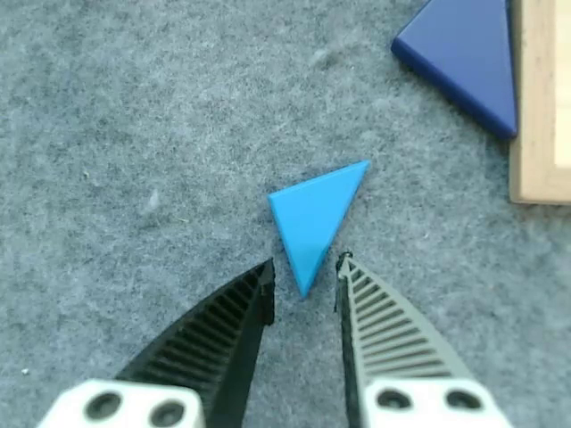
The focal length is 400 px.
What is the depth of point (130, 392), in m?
0.074
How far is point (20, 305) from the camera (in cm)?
14.9
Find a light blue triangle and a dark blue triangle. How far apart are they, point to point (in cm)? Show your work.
Light blue triangle: pixel (310, 209), depth ≈ 12.8 cm
Dark blue triangle: pixel (455, 44), depth ≈ 12.4 cm
Offset in the image plane ≈ 6.7 cm
Depth offset = 12.8 − 12.4 = 0.4 cm
Straight-line distance = √(offset in the image plane² + depth offset²) = √(6.7² + 0.4²) = 6.7 cm
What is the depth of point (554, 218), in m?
0.124
